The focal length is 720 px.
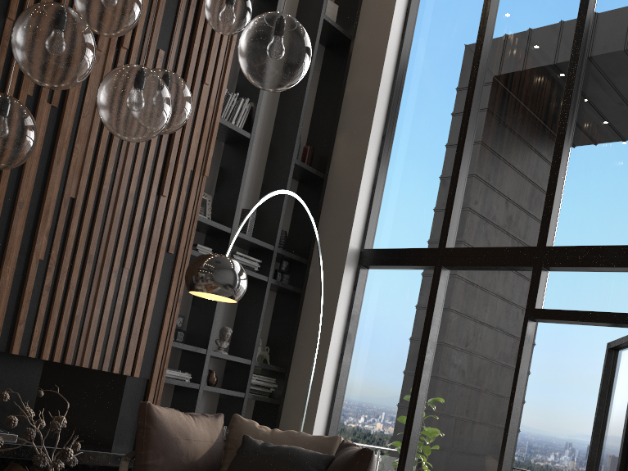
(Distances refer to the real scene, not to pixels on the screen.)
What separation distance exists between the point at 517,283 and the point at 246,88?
2808mm

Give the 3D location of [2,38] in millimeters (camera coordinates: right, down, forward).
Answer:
(-1889, -1180, 4542)

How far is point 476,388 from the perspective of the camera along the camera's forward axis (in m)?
5.47

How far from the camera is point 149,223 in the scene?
5233 mm

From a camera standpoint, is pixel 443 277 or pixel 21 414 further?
pixel 443 277

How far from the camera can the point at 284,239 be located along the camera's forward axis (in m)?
6.63

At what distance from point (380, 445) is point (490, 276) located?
1.66 meters

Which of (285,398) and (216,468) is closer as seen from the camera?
(216,468)

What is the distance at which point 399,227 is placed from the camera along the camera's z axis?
6.48 metres

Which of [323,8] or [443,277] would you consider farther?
[323,8]

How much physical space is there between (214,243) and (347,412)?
1.88m

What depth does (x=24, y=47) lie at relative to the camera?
211 centimetres

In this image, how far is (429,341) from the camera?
5784mm

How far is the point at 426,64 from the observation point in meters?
6.85

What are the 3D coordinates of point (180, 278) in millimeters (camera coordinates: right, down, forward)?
(-1012, 327, 5428)

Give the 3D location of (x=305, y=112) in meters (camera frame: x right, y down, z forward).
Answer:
(-0.08, -1.15, 7.18)

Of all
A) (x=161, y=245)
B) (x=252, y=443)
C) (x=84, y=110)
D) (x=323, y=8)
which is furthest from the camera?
(x=323, y=8)

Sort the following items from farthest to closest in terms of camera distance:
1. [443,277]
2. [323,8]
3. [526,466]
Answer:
[526,466], [323,8], [443,277]

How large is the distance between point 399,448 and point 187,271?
118 inches

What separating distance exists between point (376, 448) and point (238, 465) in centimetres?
203

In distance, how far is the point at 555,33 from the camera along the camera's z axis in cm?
603

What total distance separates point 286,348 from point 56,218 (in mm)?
2568

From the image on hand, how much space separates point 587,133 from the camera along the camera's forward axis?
18.2 feet
